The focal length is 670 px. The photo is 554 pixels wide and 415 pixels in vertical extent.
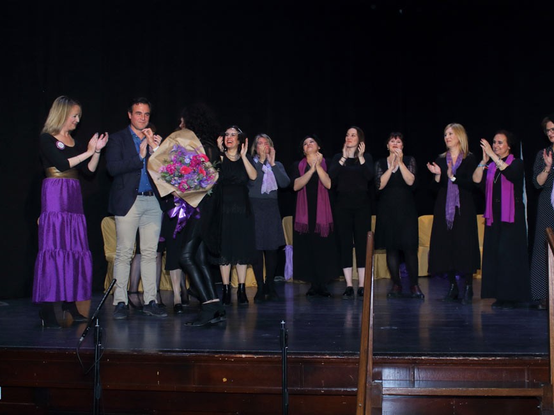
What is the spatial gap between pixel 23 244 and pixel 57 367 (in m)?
2.72

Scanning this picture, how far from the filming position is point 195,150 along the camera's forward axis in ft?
14.1

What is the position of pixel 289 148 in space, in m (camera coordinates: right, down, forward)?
(0.14, -0.66, 7.55)

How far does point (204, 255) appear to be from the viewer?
4.28 metres

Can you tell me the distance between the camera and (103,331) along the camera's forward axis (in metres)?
3.31

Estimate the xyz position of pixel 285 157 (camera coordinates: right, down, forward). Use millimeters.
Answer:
(93, -561, 7507)

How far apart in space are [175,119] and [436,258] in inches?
117

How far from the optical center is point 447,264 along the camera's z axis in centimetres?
527

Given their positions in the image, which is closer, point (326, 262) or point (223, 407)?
point (223, 407)

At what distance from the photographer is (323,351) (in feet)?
11.1

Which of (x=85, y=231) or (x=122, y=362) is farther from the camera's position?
(x=85, y=231)

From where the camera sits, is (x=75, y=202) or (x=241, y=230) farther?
(x=241, y=230)

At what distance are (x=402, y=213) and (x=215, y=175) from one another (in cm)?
192

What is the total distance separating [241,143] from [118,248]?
1321 millimetres

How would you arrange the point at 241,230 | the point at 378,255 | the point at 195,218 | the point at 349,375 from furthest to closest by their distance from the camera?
1. the point at 378,255
2. the point at 241,230
3. the point at 195,218
4. the point at 349,375

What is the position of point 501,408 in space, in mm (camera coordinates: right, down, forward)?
(1109, 994, 3304)

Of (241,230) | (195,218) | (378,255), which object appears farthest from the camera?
(378,255)

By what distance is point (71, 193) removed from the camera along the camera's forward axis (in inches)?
174

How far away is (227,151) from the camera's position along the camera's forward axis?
5.18 meters

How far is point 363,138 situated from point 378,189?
17.5 inches

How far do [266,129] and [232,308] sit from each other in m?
2.80

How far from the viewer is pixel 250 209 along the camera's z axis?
17.4ft

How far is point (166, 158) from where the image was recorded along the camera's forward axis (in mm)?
4345
